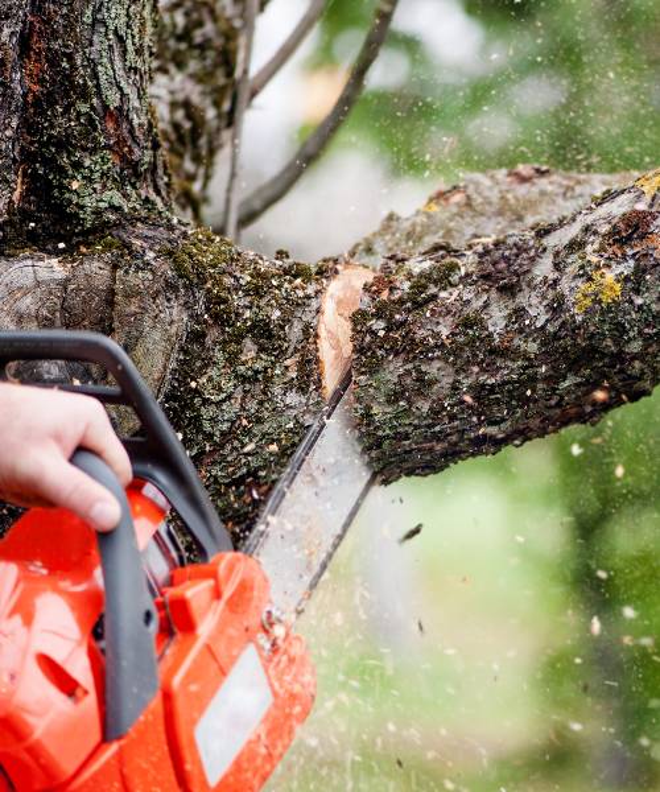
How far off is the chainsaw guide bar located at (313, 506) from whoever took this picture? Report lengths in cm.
85.4
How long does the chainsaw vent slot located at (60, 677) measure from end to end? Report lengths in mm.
30
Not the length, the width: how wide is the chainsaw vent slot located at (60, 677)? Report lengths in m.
0.009
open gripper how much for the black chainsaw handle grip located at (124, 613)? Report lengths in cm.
2.5
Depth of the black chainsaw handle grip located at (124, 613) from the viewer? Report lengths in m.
0.663
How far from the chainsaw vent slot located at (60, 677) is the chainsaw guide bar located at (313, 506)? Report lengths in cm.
23.6
